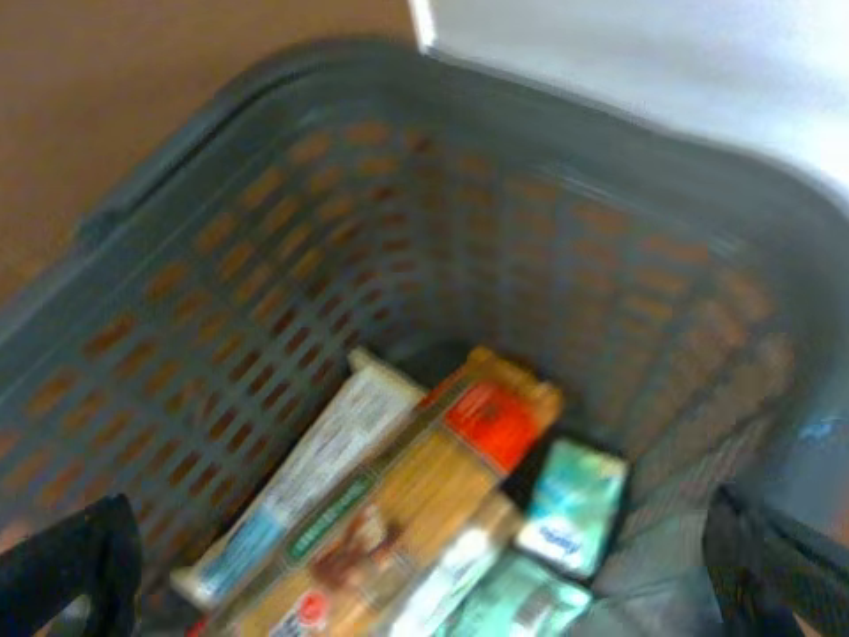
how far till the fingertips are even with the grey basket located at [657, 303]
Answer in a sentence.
Measured along the approach axis, the fingertips are short of the grey basket located at [657, 303] by 18.6 centimeters.
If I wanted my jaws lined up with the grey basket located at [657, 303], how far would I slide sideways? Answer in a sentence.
To line the gripper up with the grey basket located at [657, 303], it needs to move 11.4 centimeters right.
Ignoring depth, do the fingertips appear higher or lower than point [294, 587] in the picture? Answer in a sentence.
The fingertips are higher in the picture.
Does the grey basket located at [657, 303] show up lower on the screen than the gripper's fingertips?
No.
